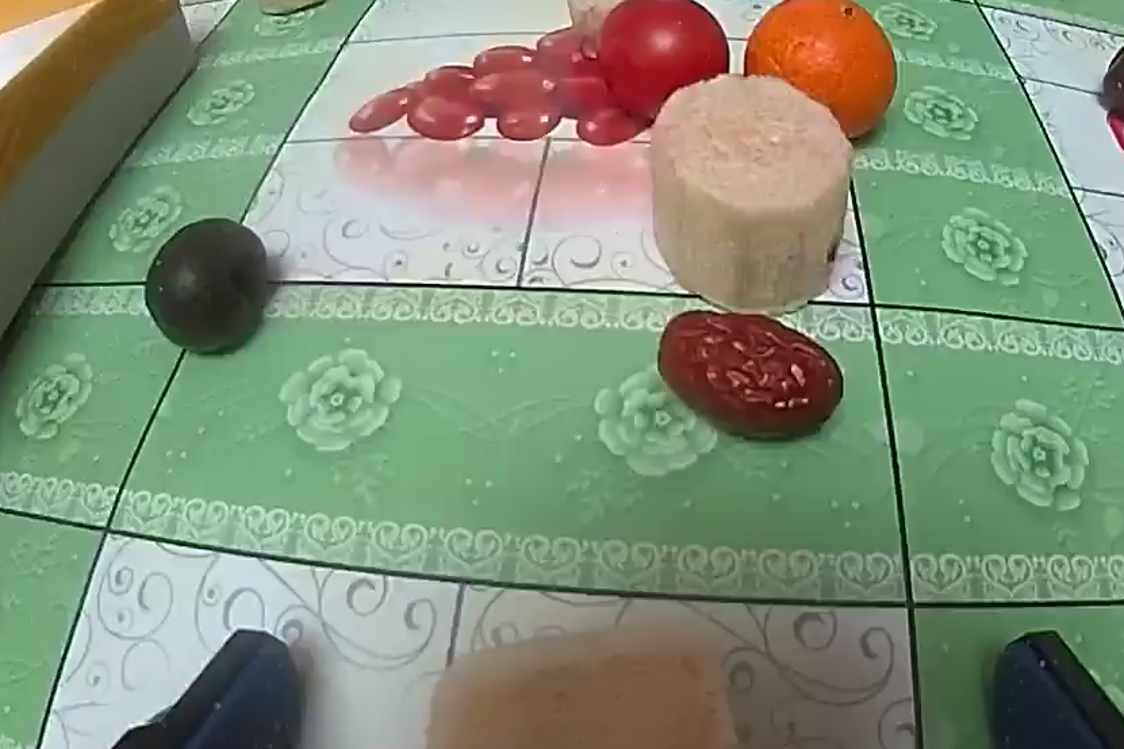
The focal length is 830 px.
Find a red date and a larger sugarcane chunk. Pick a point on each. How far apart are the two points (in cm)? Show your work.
Red date: at (748, 375), depth ≈ 12.8 cm
Larger sugarcane chunk: at (748, 192), depth ≈ 13.4 cm
Gap in the image plane ≈ 3.0 cm
Depth gap = 13.4 − 12.8 = 0.6 cm
Straight-line distance = √(gap in the image plane² + depth gap²) = √(3.0² + 0.6²) = 3.1 cm
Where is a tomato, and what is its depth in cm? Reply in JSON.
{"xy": [664, 53], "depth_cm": 17.0}
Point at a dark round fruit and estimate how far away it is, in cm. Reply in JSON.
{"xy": [207, 287], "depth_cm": 13.7}
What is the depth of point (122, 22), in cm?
16.6
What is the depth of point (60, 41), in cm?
14.4
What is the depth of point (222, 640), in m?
0.112
